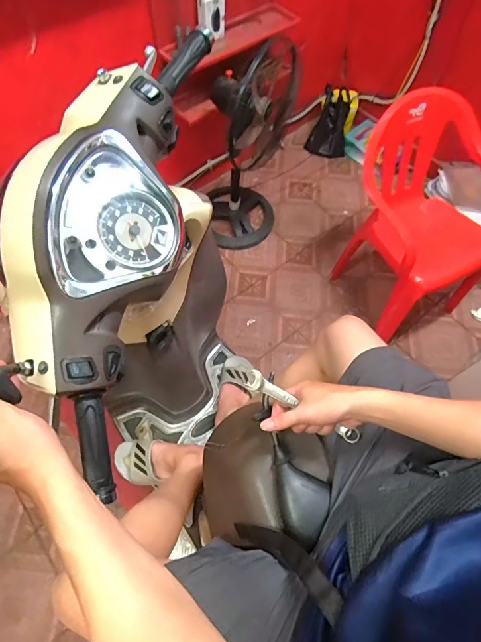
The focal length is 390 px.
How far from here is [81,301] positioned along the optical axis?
44.6cm

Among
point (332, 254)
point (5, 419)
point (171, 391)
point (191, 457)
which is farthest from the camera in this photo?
point (332, 254)

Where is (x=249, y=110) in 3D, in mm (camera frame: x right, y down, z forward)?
(31, -739, 1382)

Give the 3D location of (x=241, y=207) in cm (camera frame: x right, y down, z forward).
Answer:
(0.5, -56.3, 196.3)

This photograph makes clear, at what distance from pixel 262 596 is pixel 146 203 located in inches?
19.65

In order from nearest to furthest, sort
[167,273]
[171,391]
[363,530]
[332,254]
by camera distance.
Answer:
1. [363,530]
2. [167,273]
3. [171,391]
4. [332,254]

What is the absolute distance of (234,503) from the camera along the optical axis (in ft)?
2.040

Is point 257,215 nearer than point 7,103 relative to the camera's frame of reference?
No

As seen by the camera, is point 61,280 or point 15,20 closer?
point 61,280

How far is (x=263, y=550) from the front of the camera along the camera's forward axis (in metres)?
0.517

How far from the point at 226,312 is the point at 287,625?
4.254 feet

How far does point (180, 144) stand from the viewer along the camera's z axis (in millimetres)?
1750

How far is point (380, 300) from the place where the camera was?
1.712 meters

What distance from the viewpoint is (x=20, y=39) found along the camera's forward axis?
124.7cm

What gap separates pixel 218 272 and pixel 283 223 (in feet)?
3.698

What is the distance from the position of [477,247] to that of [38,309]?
1520 mm

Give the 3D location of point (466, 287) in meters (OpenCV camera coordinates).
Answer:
(0.922, -0.137, 1.608)

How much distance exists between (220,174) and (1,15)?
95.9 cm

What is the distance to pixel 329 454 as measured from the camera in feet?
1.945

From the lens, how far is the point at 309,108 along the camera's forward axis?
7.492 ft

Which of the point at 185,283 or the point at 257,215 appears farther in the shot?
the point at 257,215

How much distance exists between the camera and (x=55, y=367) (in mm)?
428

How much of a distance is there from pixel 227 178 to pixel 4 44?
3.153 ft
